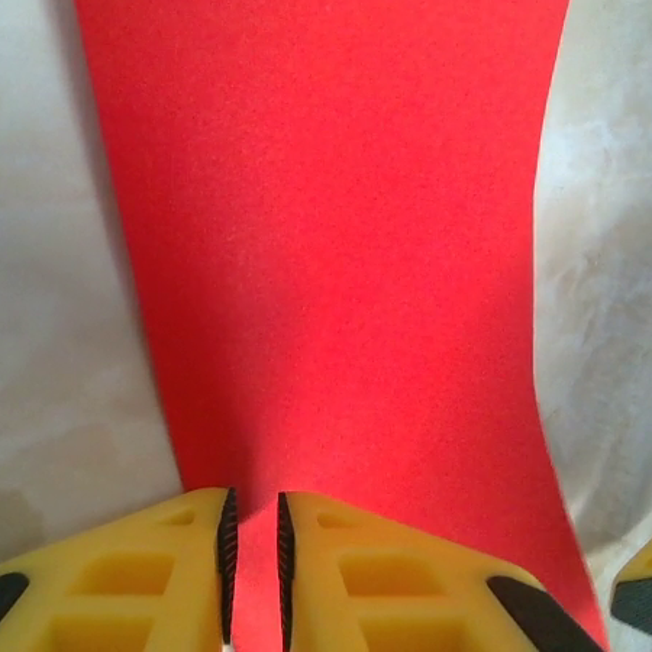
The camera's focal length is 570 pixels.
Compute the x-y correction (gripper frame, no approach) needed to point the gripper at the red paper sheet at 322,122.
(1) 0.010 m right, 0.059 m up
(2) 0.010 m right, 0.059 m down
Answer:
(1)
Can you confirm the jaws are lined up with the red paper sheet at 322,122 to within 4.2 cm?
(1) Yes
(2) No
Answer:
(2)
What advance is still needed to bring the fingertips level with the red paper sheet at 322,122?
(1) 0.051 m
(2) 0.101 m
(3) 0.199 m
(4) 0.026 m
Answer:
(4)
